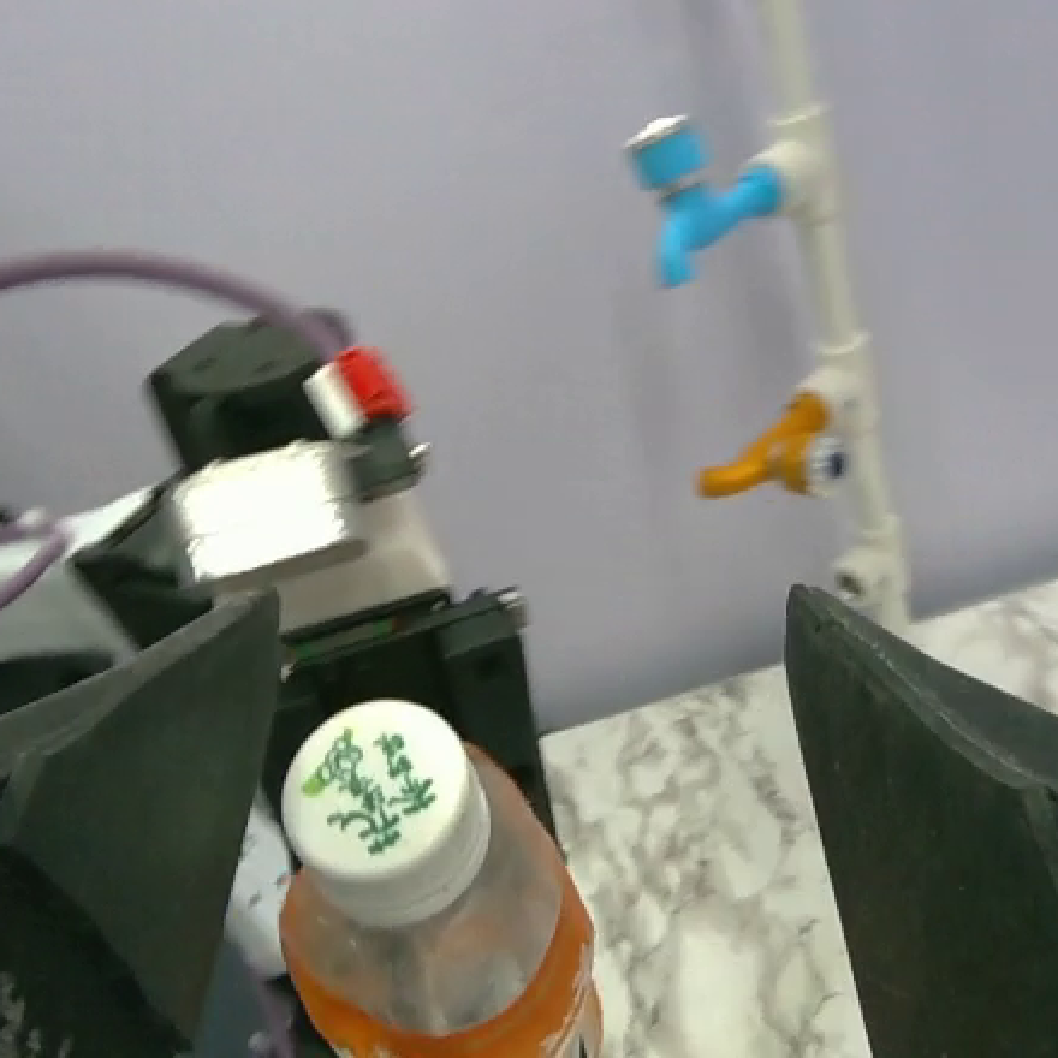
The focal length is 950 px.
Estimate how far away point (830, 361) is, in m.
0.621
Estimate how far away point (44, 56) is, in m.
0.593
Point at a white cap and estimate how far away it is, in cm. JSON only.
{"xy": [385, 811], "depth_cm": 14.3}
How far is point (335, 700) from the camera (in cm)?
25.0
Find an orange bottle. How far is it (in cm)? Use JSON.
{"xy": [434, 914], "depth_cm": 15.0}
